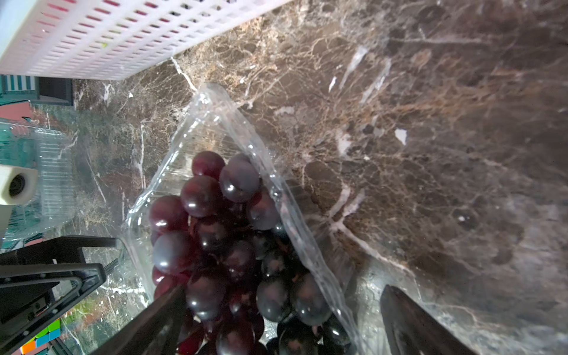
in this photo, which way does the white basket @ (75, 38) have to slide to end up at the container @ (216, 128): right or left?
(A) left
(B) right
B
relative to the container @ (216, 128), is the white basket @ (75, 38) down or up in the photo
(A) up
(B) down
A
